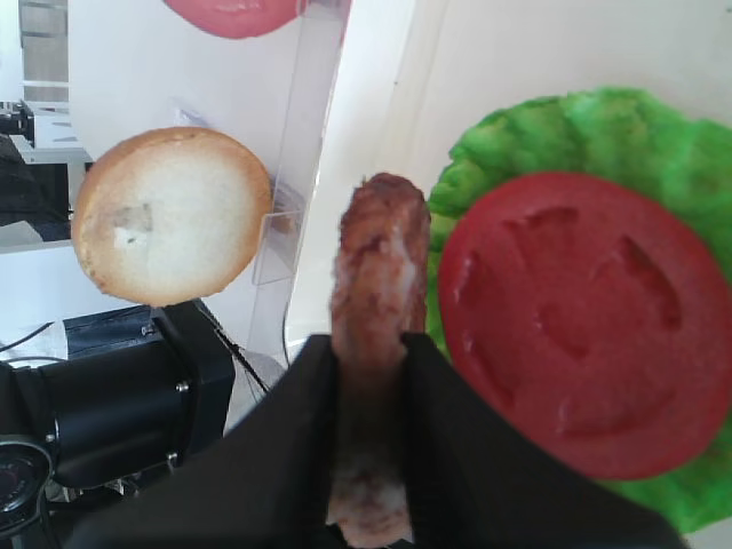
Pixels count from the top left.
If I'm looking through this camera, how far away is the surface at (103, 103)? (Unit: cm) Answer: approximately 52.6 cm
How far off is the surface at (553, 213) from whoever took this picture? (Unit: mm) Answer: approximately 146 mm
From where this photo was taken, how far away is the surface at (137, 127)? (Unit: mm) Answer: approximately 468 mm
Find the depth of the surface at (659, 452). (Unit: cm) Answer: approximately 13.2 cm
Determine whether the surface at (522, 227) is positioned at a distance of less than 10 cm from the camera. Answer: no
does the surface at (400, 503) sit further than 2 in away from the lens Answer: yes
